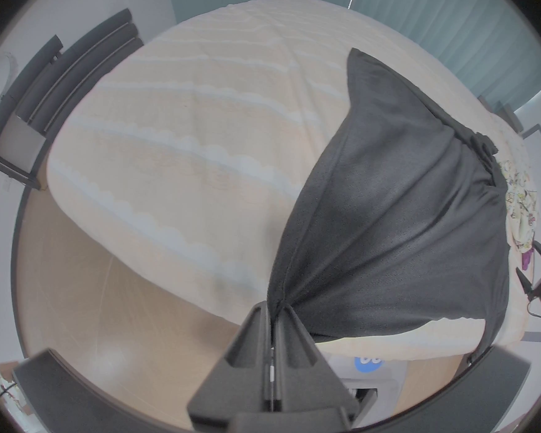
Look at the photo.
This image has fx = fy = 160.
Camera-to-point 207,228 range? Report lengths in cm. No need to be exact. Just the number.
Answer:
11
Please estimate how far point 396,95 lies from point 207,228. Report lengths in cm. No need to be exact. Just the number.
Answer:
27
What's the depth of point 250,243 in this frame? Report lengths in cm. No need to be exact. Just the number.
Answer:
11
